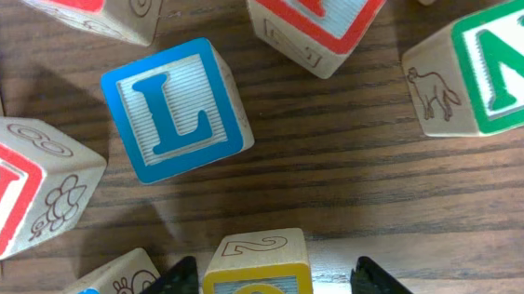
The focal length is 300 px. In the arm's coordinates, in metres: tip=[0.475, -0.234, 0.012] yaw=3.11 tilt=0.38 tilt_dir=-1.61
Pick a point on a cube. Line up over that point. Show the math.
Cube: at (172, 97)
Where the gripper would land: (270, 274)
Error right in the image ≈ -0.025 m
Error up in the image ≈ 0.053 m
Image right, in the arm's axes = (cos(yaw), sin(yaw)) = (cos(3.11), sin(3.11)) = (-1.000, 0.032)
Image up, in the arm's axes = (-sin(yaw), cos(yaw)) = (-0.032, -1.000)
Move = error right × image right + error up × image up = -0.025 × (-1.000, 0.032) + 0.053 × (-0.032, -1.000) = (0.023, -0.054) m
Goal = tip + move = (0.475, -0.234) + (0.023, -0.054) = (0.498, -0.288) m
Length of the move = √(0.023² + (-0.054)²) = 0.059 m
Lined up already (within 0.02 m)? 0.059 ≥ 0.02, so no
